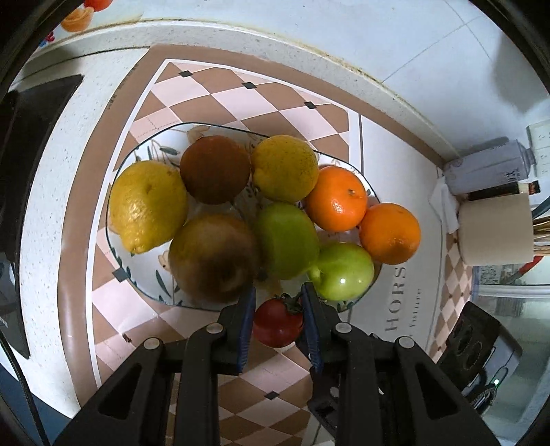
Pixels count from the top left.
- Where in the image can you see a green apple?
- [344, 271]
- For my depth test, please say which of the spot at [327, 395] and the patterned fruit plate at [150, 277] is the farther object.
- the patterned fruit plate at [150, 277]
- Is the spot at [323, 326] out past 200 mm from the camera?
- nope
